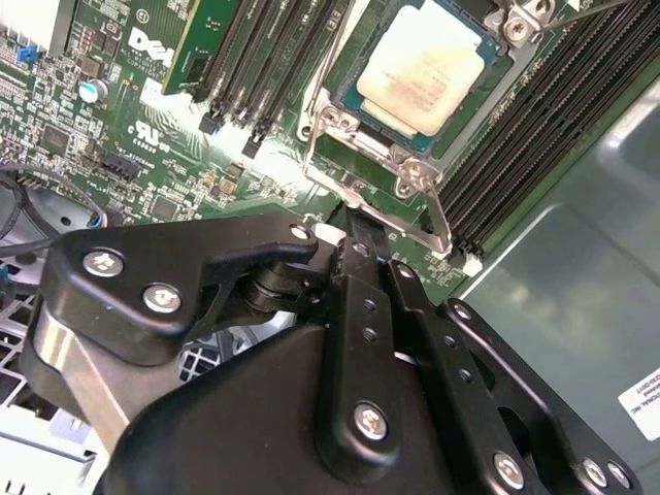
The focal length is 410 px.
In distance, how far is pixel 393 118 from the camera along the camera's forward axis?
181 mm

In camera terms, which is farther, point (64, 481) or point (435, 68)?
point (64, 481)

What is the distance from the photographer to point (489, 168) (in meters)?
0.197

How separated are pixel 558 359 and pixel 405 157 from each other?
4.20 inches

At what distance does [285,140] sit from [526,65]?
0.111m

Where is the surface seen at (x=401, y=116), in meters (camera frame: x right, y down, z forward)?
(0.032, -0.057, 0.179)

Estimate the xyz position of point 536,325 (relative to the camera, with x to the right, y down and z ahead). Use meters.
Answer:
(0.091, 0.035, 0.176)

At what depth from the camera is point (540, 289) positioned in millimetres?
184

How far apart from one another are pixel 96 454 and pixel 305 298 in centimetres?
15.4

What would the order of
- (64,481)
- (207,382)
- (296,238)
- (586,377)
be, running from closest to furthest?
(207,382), (296,238), (586,377), (64,481)

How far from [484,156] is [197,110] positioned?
0.136 m

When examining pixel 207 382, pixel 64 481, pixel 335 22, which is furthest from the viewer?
pixel 64 481

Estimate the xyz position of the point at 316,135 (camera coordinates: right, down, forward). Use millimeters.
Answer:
(-6, -51, 191)

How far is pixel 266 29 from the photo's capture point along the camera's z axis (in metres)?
0.167

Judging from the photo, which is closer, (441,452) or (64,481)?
(441,452)

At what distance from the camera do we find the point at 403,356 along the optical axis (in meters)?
0.095

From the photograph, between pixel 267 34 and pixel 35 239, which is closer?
pixel 267 34

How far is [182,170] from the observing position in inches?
7.96

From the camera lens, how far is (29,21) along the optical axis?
0.531 feet

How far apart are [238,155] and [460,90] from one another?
0.344 feet

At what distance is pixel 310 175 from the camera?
193 millimetres

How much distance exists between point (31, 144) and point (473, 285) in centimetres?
23.8

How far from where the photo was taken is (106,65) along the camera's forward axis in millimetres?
177
